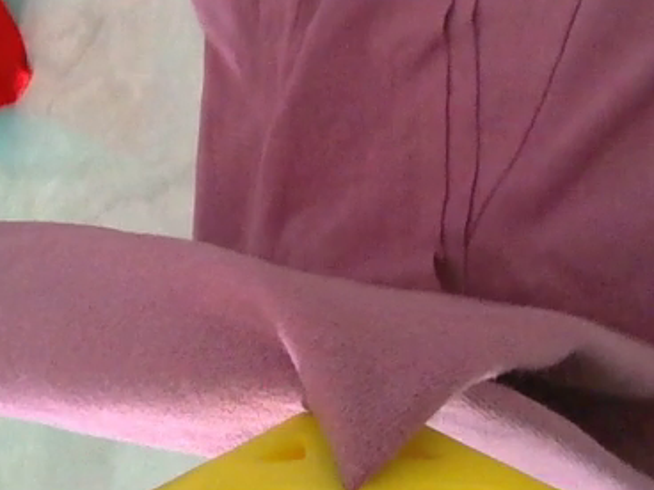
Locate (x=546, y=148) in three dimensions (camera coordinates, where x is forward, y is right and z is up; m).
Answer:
(0.236, 0.075, 0.033)

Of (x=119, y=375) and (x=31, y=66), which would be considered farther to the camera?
(x=31, y=66)

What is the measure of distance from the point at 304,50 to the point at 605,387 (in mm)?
187

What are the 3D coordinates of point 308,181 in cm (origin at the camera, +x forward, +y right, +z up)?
(31.2, -0.8, 2.9)

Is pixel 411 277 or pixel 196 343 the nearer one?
pixel 196 343

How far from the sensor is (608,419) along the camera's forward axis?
0.21 m

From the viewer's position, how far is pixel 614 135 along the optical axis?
0.722ft

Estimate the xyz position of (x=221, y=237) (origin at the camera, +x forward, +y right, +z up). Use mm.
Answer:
(350, -52, 4)

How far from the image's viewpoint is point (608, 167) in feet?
0.73

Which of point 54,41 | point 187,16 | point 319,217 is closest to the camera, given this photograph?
point 319,217

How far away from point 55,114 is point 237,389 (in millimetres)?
401

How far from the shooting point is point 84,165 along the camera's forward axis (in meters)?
0.44

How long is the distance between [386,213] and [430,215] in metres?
0.02

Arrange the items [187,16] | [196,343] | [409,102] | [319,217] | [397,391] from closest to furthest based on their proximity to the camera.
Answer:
[397,391], [196,343], [409,102], [319,217], [187,16]

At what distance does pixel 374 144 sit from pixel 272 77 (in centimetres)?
6.9

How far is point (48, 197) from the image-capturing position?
474 millimetres

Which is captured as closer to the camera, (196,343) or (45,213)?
(196,343)

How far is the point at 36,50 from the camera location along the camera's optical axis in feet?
1.59

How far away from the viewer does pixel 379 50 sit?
28.2 cm

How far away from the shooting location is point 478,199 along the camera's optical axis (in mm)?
254

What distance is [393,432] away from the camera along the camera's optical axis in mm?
80

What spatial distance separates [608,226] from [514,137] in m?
0.05

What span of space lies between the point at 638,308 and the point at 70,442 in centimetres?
37.1
